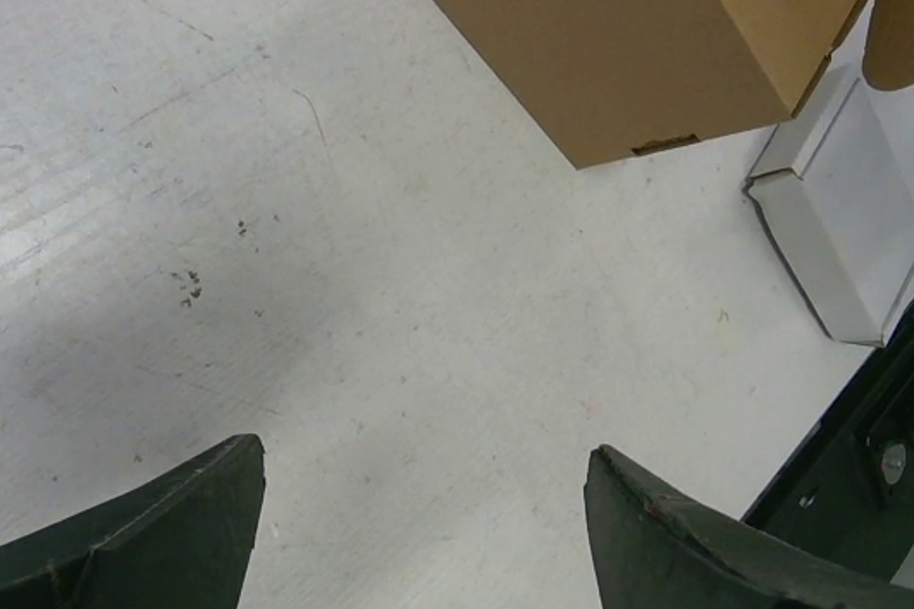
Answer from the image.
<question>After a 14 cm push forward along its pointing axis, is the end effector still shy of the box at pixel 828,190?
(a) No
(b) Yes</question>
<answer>(b)</answer>
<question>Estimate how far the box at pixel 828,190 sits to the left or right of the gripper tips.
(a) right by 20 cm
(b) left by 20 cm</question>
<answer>(a)</answer>
